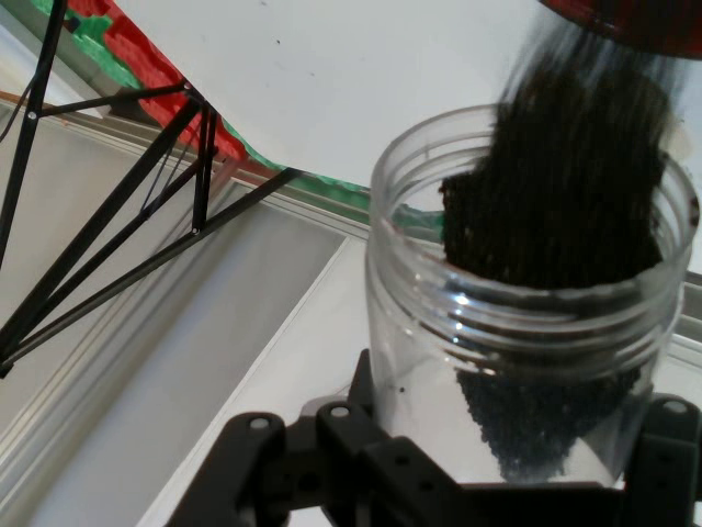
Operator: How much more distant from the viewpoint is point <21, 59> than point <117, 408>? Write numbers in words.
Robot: eight inches
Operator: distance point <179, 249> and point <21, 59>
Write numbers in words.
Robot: twenty-eight inches
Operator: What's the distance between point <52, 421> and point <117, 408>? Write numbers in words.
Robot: four inches
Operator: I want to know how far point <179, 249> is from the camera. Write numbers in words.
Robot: thirty-two inches
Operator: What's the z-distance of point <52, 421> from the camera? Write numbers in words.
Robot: forty-one inches
